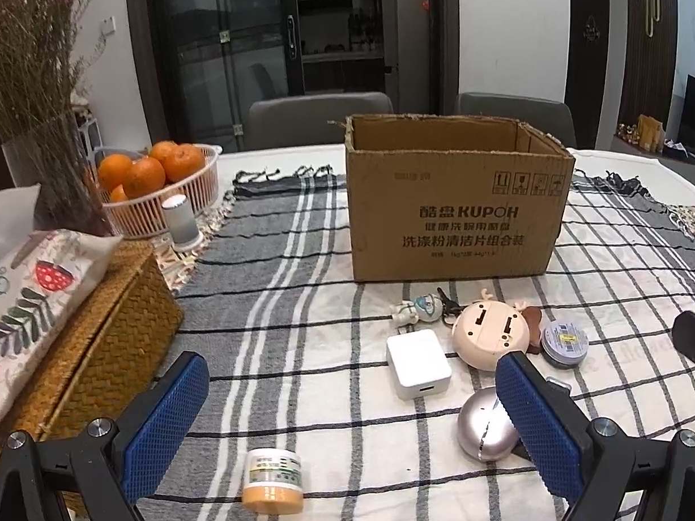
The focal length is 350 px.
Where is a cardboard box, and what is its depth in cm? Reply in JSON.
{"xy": [451, 196], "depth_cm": 30.9}
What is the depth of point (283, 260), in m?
0.424
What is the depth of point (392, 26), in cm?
145.9
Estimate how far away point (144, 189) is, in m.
0.445
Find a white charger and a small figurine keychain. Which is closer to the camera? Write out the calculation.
White charger: at (417, 359), depth ≈ 27.0 cm
Small figurine keychain: at (426, 308), depth ≈ 31.8 cm
Compare the depths: 27.0 < 31.8
Closer: white charger
